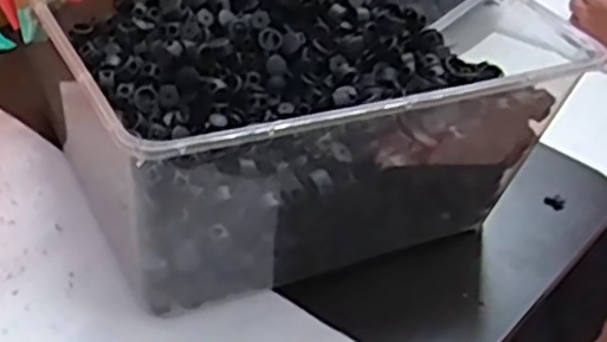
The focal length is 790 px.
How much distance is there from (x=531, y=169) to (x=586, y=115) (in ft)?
1.065

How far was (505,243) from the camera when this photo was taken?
56.0cm

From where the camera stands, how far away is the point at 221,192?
0.442m

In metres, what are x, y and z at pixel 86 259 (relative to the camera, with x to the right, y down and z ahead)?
(-0.134, 0.054, 0.480)

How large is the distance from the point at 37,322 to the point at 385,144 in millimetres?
221

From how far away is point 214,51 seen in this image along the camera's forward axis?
0.539 metres

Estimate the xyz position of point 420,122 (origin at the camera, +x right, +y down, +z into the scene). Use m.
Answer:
(0.065, -0.028, 0.456)

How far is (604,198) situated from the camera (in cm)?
60.6

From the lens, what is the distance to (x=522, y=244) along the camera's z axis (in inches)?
22.11

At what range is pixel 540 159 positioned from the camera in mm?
625

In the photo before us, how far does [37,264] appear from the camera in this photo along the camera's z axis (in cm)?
47.6

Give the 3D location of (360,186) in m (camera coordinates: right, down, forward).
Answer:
(0.031, 0.008, 0.452)

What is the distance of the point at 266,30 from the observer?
22.27 inches

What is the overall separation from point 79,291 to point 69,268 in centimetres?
2.0

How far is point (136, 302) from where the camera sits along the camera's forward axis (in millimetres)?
461

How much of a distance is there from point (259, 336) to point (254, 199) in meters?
0.085
